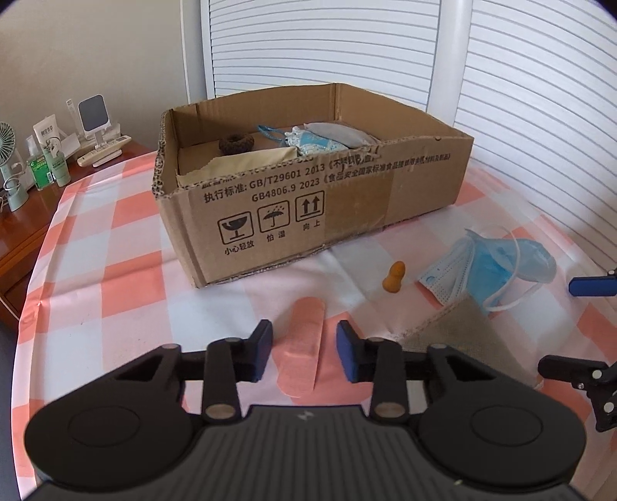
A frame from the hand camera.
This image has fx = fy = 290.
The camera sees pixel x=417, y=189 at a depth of 21.6 centimetres.
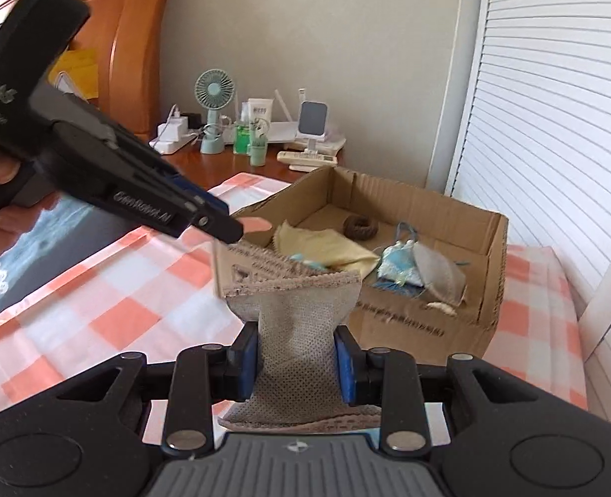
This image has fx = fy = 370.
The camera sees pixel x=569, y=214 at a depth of 47.3 centimetres.
